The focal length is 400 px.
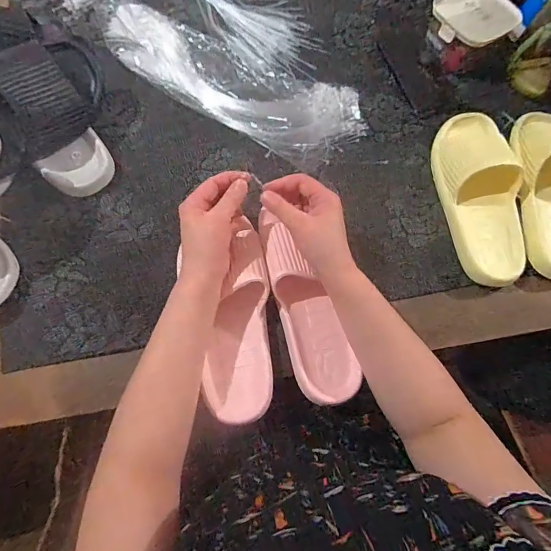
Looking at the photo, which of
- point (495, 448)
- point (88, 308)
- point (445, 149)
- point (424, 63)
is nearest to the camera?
point (495, 448)

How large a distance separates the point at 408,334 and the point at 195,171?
36.2 cm

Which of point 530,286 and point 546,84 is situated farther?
point 546,84

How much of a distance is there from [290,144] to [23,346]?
438 millimetres

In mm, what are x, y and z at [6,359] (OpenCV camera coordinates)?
(-325, 101, 489)

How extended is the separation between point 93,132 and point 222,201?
0.258 meters

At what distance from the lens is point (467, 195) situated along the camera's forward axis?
1.753ft

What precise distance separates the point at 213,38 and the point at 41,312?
48.5cm

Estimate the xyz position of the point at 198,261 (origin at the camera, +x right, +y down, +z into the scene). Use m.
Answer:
(-0.083, -0.015, 0.436)

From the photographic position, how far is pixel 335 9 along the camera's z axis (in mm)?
678

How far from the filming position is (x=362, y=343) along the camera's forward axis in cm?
45.7

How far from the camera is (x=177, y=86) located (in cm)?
59.6

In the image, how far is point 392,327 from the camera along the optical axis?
0.445 meters

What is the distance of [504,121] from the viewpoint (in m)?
0.610

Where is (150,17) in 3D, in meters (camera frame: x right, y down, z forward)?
(-0.189, -0.390, 0.612)

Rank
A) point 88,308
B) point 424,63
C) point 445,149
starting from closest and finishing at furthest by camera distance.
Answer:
1. point 88,308
2. point 445,149
3. point 424,63

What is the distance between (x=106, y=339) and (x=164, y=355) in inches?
4.96

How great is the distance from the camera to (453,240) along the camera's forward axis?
0.538 meters

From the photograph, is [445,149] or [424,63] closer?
[445,149]

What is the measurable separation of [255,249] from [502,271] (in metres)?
0.316

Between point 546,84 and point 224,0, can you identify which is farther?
point 224,0

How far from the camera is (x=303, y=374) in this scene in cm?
47.3

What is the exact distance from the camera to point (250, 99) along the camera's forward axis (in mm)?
609
